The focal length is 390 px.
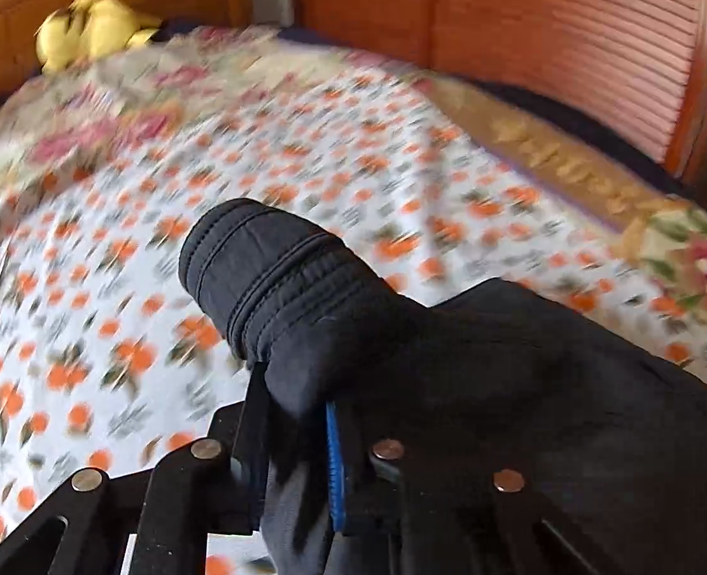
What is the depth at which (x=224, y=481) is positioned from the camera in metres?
0.073

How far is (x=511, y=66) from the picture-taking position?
2.208ft

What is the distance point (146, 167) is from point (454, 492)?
552 mm

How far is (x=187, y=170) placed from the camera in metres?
0.464

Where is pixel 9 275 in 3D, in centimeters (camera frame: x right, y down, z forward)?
(-38.1, -1.1, 31.4)

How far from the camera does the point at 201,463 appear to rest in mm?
72

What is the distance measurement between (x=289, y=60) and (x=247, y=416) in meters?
0.840

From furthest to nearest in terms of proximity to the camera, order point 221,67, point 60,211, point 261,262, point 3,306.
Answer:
point 221,67 > point 60,211 > point 3,306 > point 261,262

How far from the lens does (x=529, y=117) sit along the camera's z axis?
1.728 ft

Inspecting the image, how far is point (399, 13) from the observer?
0.841 m

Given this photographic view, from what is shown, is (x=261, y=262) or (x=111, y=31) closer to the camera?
(x=261, y=262)

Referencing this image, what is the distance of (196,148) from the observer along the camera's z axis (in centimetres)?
50.3

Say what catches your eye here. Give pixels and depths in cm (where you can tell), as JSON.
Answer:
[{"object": "bedspread", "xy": [53, 296], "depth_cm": 30.4}, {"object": "dark garment", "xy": [530, 392]}]

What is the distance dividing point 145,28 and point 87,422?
1.339m

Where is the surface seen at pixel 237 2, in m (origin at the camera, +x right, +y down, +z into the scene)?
(-0.433, -1.168, 1.239)

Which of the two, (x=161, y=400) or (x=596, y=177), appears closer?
(x=161, y=400)

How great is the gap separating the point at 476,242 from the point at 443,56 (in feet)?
2.216

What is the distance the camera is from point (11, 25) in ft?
2.449
